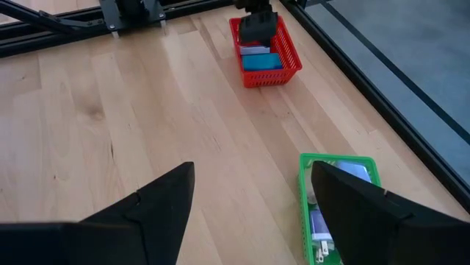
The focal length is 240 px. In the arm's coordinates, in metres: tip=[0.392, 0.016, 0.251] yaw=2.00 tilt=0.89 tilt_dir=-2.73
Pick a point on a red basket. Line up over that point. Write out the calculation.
Red basket: pixel (272, 77)
Going straight down, the gripper lands at: (235, 239)
Error right in the picture ~ 0.067 m
Error up in the picture ~ 0.276 m
Picture right, in the arm's axes = (cos(yaw), sin(yaw)) = (cos(2.00), sin(2.00)) = (-0.416, 0.909)
Picture up, in the arm's axes = (-sin(yaw), cos(yaw)) = (-0.909, -0.416)
Move = error right * picture right + error up * picture up = 0.067 * (-0.416, 0.909) + 0.276 * (-0.909, -0.416) = (-0.279, -0.054) m
Target = tip + move = (0.392, 0.016) + (-0.279, -0.054) = (0.113, -0.038) m
Length of the move = sqrt((-0.279)**2 + (-0.054)**2) = 0.284 m
Lined up before the move (within 0.02 m)? 0.284 >= 0.02, so no
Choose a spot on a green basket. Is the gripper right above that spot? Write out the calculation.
Green basket: pixel (305, 207)
Going straight down, the gripper lands at: (235, 239)
Error right in the picture ~ 0.092 m
Error up in the picture ~ 0.035 m
Picture right, in the arm's axes = (cos(yaw), sin(yaw)) = (cos(2.00), sin(2.00)) = (-0.416, 0.909)
Picture up, in the arm's axes = (-sin(yaw), cos(yaw)) = (-0.909, -0.416)
Move = error right * picture right + error up * picture up = 0.092 * (-0.416, 0.909) + 0.035 * (-0.909, -0.416) = (-0.070, 0.069) m
Target = tip + move = (0.392, 0.016) + (-0.070, 0.069) = (0.322, 0.085) m
Length of the move = sqrt((-0.070)**2 + 0.069**2) = 0.098 m
Lined up (within 0.02 m)? 0.098 >= 0.02, so no
